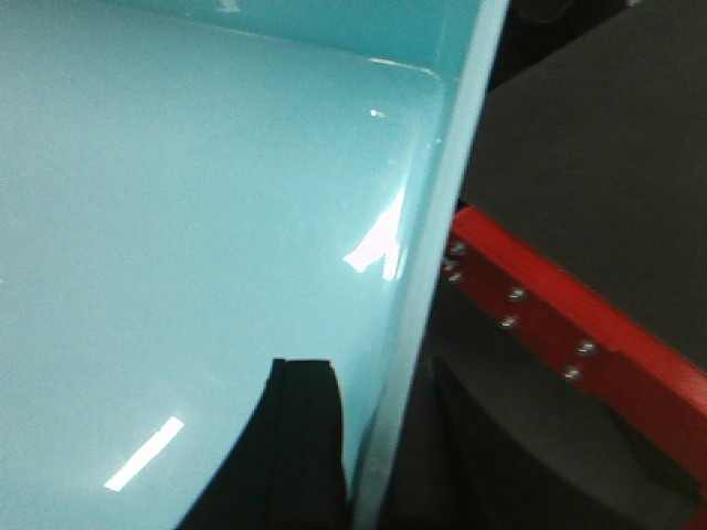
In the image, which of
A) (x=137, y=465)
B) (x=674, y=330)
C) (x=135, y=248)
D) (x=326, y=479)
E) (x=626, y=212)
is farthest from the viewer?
(x=626, y=212)

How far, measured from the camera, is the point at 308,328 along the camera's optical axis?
0.182m

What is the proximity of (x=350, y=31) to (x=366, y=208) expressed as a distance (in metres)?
0.064

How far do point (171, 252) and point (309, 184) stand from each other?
5.4 cm

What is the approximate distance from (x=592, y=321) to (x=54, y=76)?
41.8 cm

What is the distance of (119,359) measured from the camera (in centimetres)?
18.3

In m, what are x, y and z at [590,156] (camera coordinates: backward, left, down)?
(-0.569, -0.249, -0.095)

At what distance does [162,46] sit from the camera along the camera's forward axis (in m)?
0.208

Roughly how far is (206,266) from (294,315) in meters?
0.036

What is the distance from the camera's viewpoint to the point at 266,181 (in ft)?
0.652

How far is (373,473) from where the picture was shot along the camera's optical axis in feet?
0.285

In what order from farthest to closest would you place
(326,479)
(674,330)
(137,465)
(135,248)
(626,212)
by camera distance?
1. (626,212)
2. (674,330)
3. (135,248)
4. (137,465)
5. (326,479)

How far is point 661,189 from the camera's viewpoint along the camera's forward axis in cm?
53.9

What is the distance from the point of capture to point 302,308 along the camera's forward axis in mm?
184

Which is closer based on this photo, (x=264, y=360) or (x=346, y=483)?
(x=346, y=483)

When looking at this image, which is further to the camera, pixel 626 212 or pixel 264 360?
pixel 626 212

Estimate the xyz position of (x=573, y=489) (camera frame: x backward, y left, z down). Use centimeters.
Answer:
(-6.7, -2.7, 3.0)

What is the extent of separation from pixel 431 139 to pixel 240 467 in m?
0.147

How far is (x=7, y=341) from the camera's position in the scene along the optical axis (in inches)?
7.50

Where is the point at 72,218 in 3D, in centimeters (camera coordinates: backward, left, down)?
(-19.4, 9.9, -1.0)

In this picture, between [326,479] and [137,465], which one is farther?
[137,465]

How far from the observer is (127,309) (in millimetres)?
187
